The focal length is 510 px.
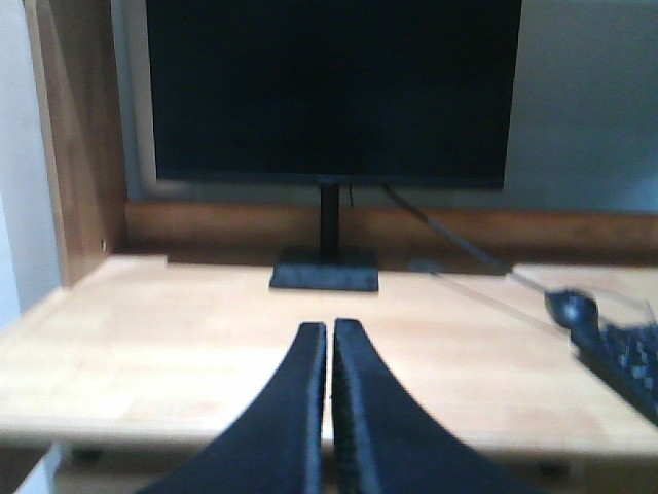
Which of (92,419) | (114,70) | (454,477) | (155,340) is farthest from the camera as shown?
(114,70)

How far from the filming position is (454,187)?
31.47 inches

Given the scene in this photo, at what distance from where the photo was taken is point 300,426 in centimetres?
7.4

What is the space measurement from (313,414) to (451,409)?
1.580ft

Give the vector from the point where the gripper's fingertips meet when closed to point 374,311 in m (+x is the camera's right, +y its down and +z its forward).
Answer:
(0.065, 0.085, 0.602)

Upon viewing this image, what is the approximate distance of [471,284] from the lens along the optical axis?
824 millimetres

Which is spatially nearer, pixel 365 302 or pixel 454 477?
pixel 454 477

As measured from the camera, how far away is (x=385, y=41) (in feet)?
2.46

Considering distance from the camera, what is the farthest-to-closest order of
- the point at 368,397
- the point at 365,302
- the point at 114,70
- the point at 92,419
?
the point at 114,70 → the point at 365,302 → the point at 92,419 → the point at 368,397

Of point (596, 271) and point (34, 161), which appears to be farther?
point (596, 271)

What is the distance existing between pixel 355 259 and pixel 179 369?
400 millimetres

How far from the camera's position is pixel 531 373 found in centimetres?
58.5

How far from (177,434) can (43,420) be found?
12.9cm

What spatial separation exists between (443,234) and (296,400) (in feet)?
2.97

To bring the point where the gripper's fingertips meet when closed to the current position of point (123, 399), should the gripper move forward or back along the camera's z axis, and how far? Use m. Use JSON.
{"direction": "forward", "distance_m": 0.397}

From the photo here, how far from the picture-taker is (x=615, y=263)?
93.2 cm

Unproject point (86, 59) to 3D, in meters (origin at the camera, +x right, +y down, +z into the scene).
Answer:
(-0.368, -0.261, 0.781)

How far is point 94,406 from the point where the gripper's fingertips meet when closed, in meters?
0.47

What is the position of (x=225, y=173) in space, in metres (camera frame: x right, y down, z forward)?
(-0.164, -0.091, 0.809)

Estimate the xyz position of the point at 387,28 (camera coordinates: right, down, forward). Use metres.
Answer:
(0.084, -0.294, 0.744)

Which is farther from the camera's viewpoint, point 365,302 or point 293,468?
point 365,302

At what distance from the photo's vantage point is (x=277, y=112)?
781 millimetres

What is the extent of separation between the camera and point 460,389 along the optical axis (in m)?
0.55

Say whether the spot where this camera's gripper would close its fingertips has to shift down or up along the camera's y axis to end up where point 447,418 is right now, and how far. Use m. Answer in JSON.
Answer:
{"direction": "down", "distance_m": 0.154}

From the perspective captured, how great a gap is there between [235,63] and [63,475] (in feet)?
1.86

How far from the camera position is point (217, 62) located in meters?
0.76

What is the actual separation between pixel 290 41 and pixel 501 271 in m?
0.52
